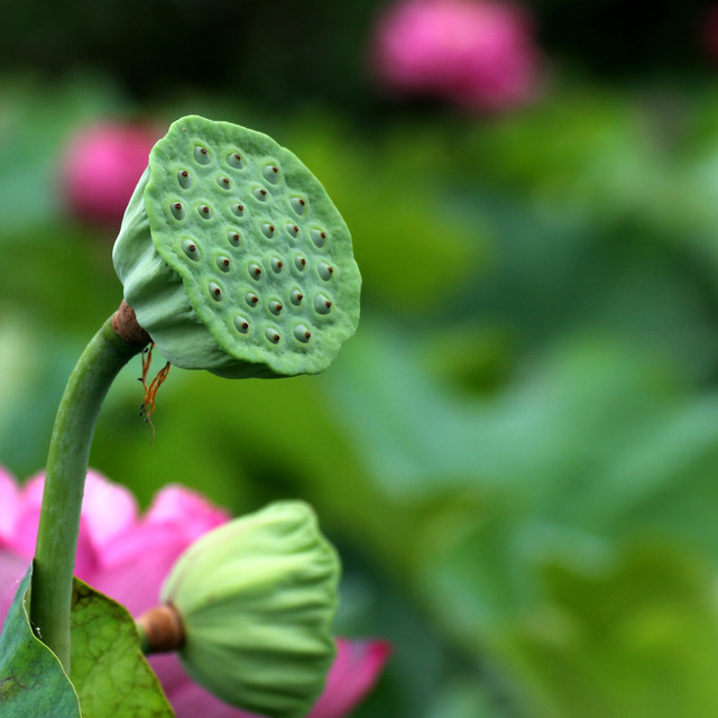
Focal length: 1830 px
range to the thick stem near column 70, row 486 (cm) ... 63
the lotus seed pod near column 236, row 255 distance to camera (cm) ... 63
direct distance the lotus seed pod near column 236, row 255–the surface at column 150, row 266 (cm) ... 3
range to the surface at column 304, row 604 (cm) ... 75
